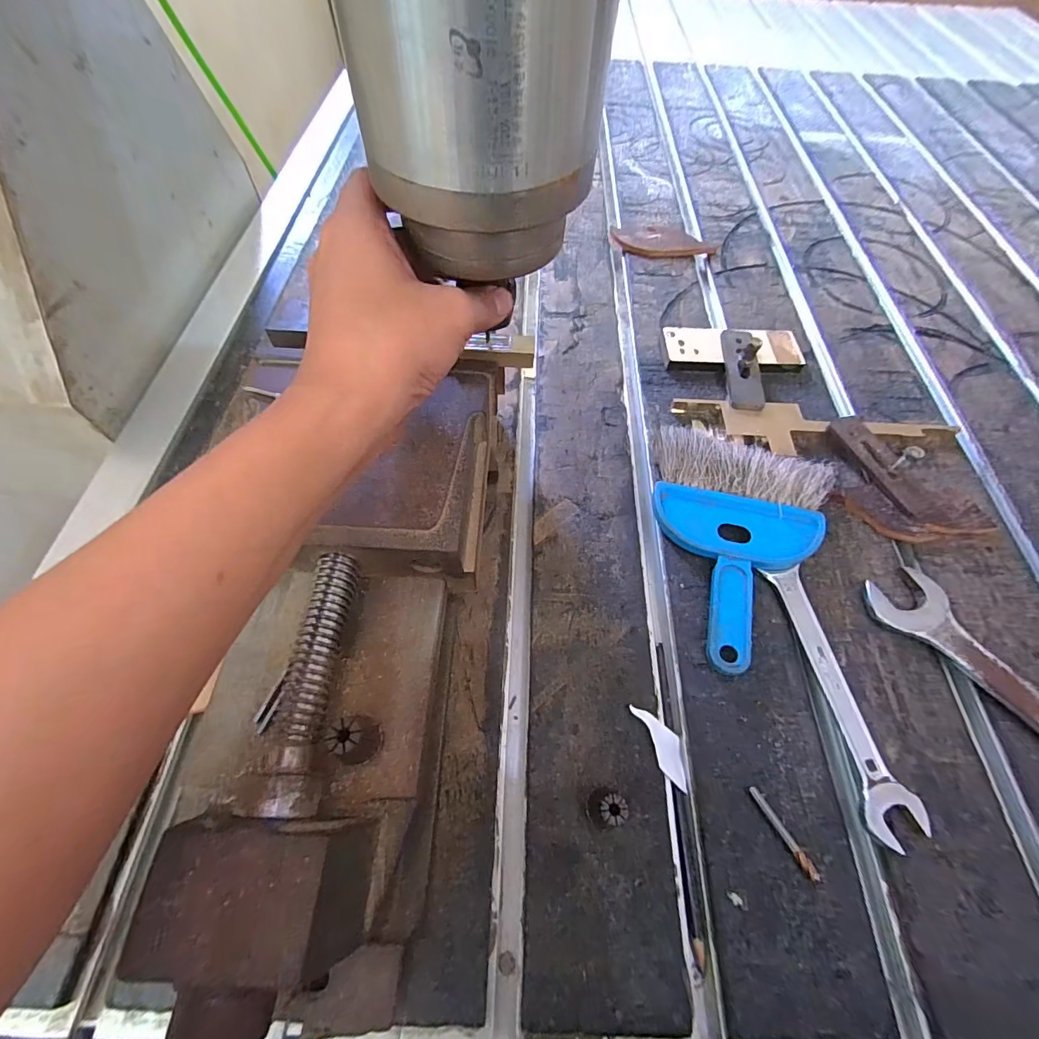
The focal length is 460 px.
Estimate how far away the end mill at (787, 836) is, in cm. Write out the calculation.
Edge pixels: (749, 787), (819, 882)
Actual size across the view ≈ 6.6 cm
Apparent size = √((819 − 749)² + (882 − 787)²) = 118 px
Distance = focal length × actual size ÷ apparent size = 460 × 6.6 ÷ 118 = 25.7 cm
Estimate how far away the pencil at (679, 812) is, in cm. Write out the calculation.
Edge pixels: (662, 642), (700, 975)
Actual size across the view ≈ 20.5 cm
Apparent size = √((700 − 662)² + (975 − 642)²) = 335 px
Distance = focal length × actual size ÷ apparent size = 460 × 20.5 ÷ 335 = 28.1 cm
